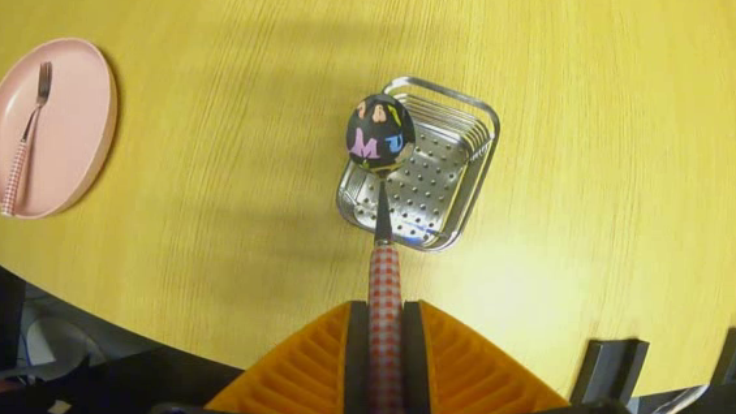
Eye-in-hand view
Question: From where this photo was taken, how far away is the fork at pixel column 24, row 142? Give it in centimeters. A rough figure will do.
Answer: I'd say 36 cm.

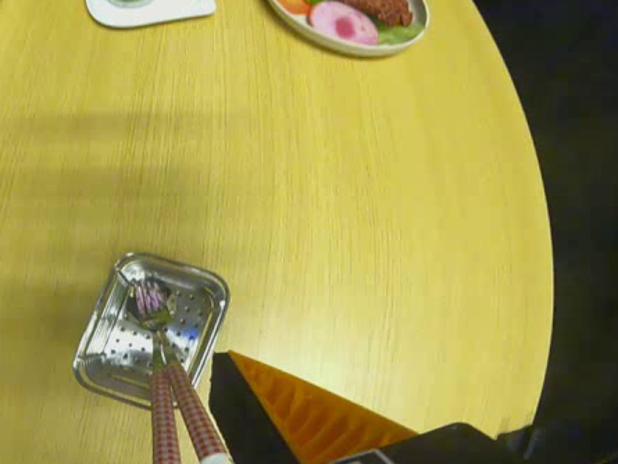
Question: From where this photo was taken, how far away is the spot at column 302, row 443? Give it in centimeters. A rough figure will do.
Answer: I'd say 10 cm.

